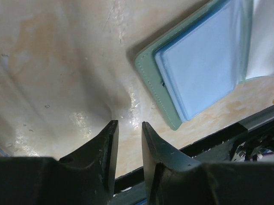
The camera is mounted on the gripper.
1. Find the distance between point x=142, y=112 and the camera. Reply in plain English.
In camera coordinates, point x=142, y=112 has a depth of 16.3 centimetres.
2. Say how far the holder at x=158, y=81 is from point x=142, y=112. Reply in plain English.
Taking depth into account, the holder at x=158, y=81 and point x=142, y=112 are 3.4 centimetres apart.
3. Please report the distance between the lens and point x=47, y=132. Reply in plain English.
Point x=47, y=132 is at a depth of 13.1 centimetres.
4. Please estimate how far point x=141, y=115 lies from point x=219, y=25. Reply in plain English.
The vector from point x=141, y=115 to point x=219, y=25 has a length of 9.1 centimetres.
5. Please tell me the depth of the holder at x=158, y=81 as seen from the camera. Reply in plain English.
Seen from the camera, the holder at x=158, y=81 lies at a depth of 14.4 centimetres.
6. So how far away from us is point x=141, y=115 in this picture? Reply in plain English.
From the viewpoint of this photo, point x=141, y=115 is 16.5 centimetres away.
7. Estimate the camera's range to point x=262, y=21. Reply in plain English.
The range from the camera to point x=262, y=21 is 15.2 centimetres.
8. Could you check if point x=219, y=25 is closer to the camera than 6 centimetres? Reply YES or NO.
NO.
